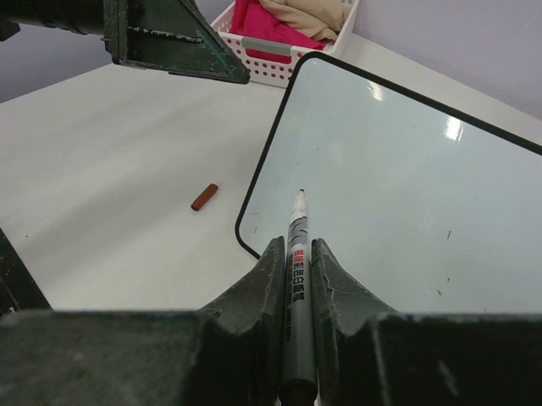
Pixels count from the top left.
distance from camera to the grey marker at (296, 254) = 5.5 inches
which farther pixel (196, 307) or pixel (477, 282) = pixel (196, 307)
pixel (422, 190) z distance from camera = 10.9 inches
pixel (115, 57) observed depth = 10.0 inches
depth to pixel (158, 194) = 18.8 inches
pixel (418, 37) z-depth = 26.3 inches
